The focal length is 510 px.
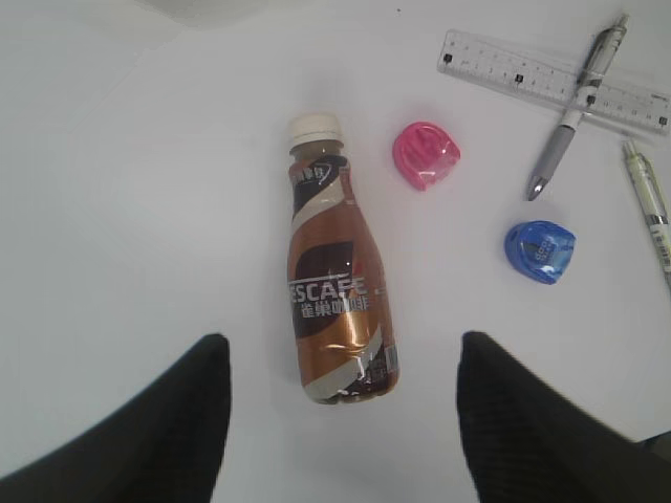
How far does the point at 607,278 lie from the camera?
1.169ft

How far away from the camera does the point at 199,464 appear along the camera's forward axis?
0.097m

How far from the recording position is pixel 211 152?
0.332 m

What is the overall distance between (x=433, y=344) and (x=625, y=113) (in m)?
0.202

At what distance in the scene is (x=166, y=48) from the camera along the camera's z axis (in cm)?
33.3

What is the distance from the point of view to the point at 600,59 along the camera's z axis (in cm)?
35.6

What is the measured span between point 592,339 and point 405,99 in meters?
0.206

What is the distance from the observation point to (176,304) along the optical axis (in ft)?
1.065

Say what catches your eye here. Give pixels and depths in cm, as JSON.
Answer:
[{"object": "coffee bottle", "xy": [336, 304], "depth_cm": 27.8}]

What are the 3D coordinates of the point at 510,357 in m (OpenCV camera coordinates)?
(0.035, 0.025, 0.105)

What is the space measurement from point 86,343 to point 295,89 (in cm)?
20.6

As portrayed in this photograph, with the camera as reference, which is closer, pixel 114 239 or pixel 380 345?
pixel 380 345

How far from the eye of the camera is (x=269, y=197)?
13.18 inches

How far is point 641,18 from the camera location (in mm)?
371

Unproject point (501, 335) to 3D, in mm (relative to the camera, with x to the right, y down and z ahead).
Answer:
(111, 68, 346)

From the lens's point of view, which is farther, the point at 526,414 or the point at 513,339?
the point at 513,339

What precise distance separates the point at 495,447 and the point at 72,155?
0.310m

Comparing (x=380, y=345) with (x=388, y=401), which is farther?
(x=388, y=401)
